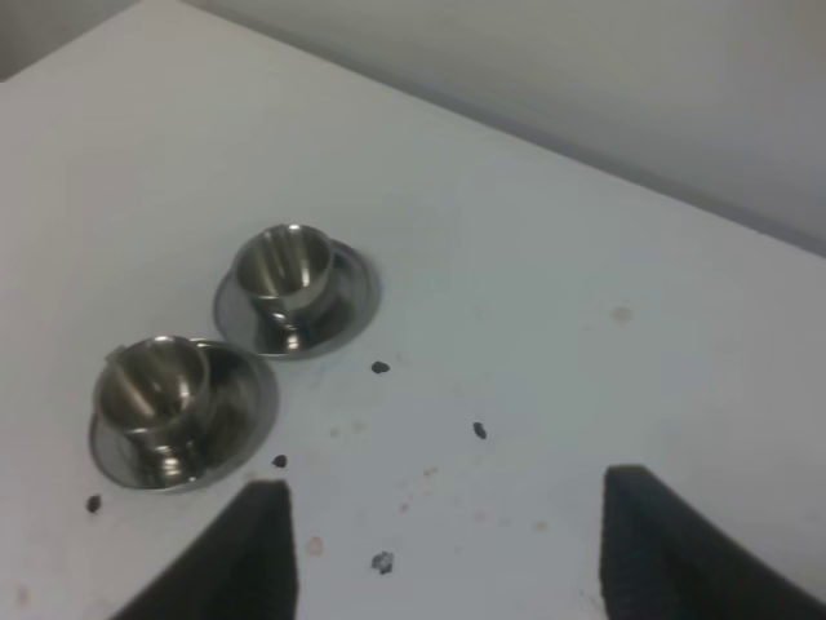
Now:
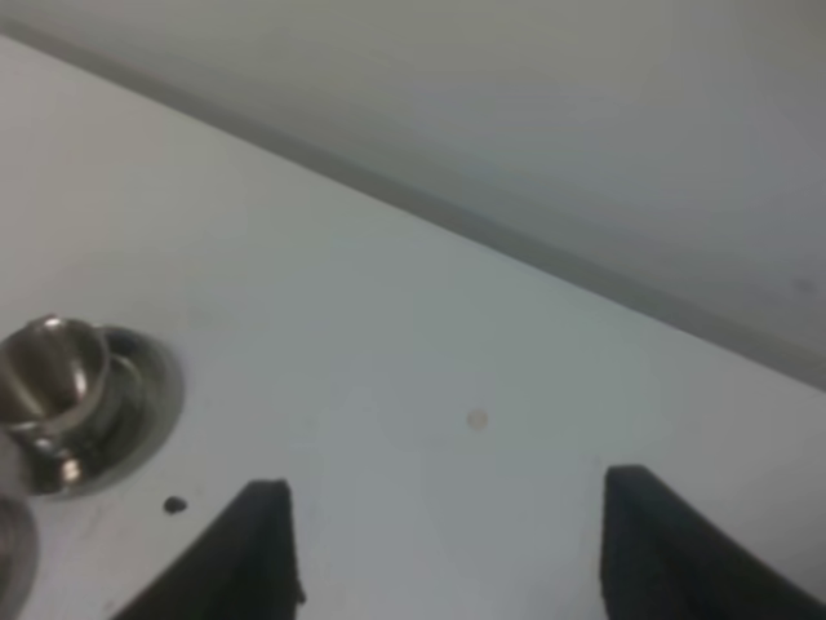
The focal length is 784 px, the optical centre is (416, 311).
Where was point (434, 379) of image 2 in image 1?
[585, 285]
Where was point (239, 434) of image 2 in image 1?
[426, 321]
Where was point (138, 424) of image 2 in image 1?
[349, 309]
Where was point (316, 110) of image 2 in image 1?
[483, 73]
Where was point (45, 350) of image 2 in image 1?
[285, 248]
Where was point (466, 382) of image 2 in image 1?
[612, 289]
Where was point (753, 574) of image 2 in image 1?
on the gripper
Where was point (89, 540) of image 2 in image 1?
[316, 389]
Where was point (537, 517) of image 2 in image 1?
[673, 390]
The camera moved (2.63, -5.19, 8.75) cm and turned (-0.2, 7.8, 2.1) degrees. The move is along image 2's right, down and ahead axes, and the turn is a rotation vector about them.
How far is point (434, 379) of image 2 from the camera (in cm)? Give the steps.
Match in image 1: (585, 285)
Lens distortion: small
Corrected for the turn = (585, 285) rotated by (0.2, -7.8, -2.1) degrees = (475, 279)
Shift in y = 279 - 379 = -100 px
Pixels from centre = 279 - 311 = -32 px
Depth = (focal length * move down - pixels from centre * move ahead) / shift = (784 * (-5.19) - (-32) * 8.75) / (-100) = (-4068.96 - (-280)) / (-100) = -3788.96 / (-100) = 37.9 cm
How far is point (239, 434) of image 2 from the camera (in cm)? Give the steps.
Match in image 1: (426, 321)
Lens distortion: small
Corrected for the turn = (426, 321) rotated by (0.2, -7.8, -2.1) degrees = (319, 320)
Shift in y = 320 - 434 = -114 px
Pixels from centre = 320 - 311 = 9 px
Depth = (focal length * move down - pixels from centre * move ahead) / shift = (784 * (-5.19) - 9 * 8.75) / (-114) = (-4068.96 - 78.75) / (-114) = -4147.71 / (-114) = 36.4 cm
